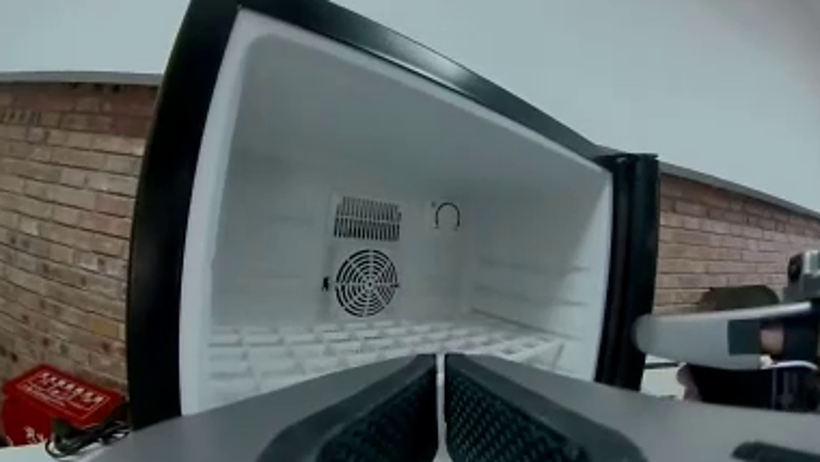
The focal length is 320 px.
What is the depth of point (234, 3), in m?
0.115
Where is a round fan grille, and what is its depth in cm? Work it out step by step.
Position in the image: (370, 281)
Edges: (342, 307), (389, 260)
Apparent size = √((389 - 342)² + (307 - 260)²) = 66 px
True size ≈ 7.9 cm
Depth = focal length × true size / apparent size = 320 × 7.9 / 66 = 38.3 cm
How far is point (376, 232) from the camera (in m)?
0.390
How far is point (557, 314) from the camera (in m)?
0.363
